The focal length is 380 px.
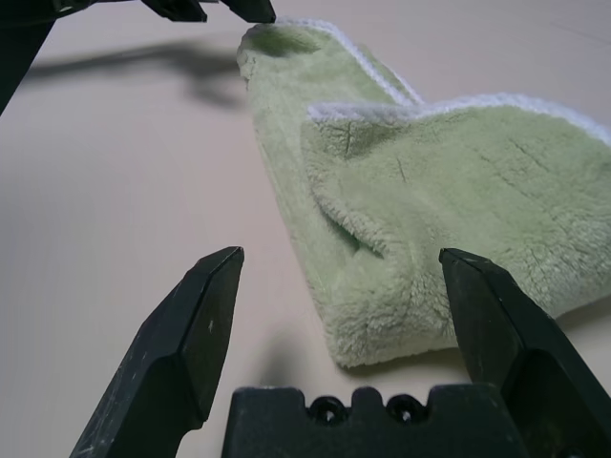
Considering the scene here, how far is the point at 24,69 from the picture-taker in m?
0.363

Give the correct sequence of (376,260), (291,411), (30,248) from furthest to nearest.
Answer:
(30,248) → (376,260) → (291,411)

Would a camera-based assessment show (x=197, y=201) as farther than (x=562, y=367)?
Yes

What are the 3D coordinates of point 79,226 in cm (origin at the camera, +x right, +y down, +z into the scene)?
(-11.6, -0.1, 19.8)

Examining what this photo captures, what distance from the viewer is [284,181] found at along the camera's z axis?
214 mm

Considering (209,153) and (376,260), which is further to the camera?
(209,153)

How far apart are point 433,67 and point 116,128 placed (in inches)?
11.28

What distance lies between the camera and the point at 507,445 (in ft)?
0.180

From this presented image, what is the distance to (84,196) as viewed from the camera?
8.55 inches

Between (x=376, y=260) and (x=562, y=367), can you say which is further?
(x=376, y=260)

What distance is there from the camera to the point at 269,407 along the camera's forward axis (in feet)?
0.203

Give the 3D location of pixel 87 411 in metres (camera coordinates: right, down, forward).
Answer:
(-0.073, 0.063, 0.128)

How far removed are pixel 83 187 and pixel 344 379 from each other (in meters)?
0.187

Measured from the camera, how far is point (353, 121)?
0.182 m

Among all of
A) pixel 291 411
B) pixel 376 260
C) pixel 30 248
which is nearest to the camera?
pixel 291 411

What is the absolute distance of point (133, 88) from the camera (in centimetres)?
33.2

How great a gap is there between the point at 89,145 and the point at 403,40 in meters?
0.341

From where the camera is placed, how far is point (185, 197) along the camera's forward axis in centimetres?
21.6

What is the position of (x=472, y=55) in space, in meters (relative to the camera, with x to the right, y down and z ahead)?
(0.177, -0.178, 0.382)

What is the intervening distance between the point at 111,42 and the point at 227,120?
248 millimetres

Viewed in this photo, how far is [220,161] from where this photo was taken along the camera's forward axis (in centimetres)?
24.4

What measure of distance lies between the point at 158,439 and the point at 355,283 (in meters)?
0.076

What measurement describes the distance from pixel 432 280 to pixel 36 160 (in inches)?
10.11
